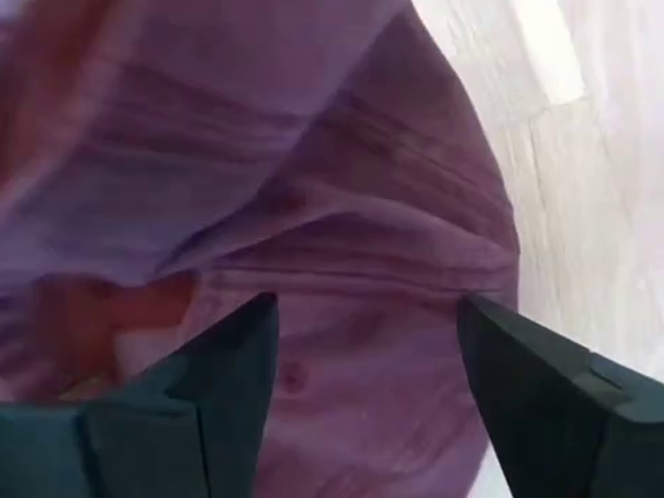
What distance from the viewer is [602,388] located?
0.064 m

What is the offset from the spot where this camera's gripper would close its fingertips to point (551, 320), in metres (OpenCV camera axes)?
(0.061, 0.004, 0.034)

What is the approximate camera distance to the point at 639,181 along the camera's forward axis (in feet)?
0.464

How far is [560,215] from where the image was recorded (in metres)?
0.142

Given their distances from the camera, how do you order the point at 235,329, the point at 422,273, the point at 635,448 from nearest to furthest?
the point at 635,448 < the point at 235,329 < the point at 422,273

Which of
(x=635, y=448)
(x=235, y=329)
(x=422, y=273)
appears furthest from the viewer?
(x=422, y=273)

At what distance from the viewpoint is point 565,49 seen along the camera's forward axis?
0.455 ft

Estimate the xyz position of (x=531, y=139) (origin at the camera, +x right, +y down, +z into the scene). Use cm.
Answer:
(6.2, -3.4, 14.0)

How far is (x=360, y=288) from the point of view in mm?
125

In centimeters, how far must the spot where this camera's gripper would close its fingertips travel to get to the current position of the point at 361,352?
1.8

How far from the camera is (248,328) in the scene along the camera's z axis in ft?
0.288

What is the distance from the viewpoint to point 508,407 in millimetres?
82

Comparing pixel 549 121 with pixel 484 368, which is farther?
pixel 549 121

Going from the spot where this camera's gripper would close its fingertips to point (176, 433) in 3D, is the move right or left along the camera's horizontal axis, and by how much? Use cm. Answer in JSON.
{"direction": "left", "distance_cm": 2.8}

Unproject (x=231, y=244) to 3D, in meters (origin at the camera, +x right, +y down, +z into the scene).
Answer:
(-0.027, -0.001, 0.123)

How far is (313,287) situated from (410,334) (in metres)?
0.030

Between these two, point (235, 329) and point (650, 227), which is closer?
point (235, 329)

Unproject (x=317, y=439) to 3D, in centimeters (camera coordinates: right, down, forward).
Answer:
(-0.4, 5.5, 12.9)

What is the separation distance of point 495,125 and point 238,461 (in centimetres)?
11.8

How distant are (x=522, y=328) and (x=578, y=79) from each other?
0.310ft

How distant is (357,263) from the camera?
0.405ft

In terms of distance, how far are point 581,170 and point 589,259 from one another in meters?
0.028

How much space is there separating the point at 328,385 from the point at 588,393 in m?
0.075

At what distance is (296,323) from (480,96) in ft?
0.290

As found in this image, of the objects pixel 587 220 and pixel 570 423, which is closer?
pixel 570 423

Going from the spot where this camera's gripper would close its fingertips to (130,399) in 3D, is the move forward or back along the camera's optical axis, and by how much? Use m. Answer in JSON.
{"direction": "back", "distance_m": 0.048}

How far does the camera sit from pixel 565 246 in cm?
14.2
